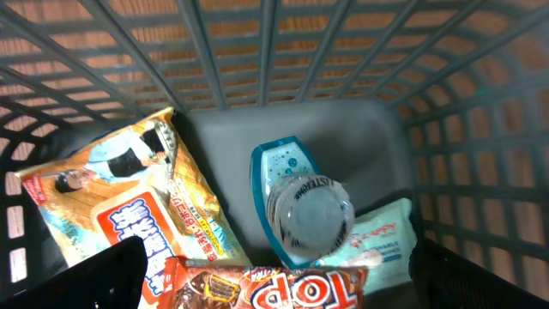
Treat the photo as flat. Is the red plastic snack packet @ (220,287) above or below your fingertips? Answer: below
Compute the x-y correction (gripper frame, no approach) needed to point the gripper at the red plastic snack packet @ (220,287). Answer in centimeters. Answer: 4.3 centimeters to the left and 11.6 centimeters down
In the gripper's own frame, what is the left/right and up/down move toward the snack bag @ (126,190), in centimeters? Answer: 12.3 centimeters to the left and 5.4 centimeters down
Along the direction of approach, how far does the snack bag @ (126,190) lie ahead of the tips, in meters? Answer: 0.121 meters
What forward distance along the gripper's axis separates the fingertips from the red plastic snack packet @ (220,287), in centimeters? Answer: 7.8 centimeters
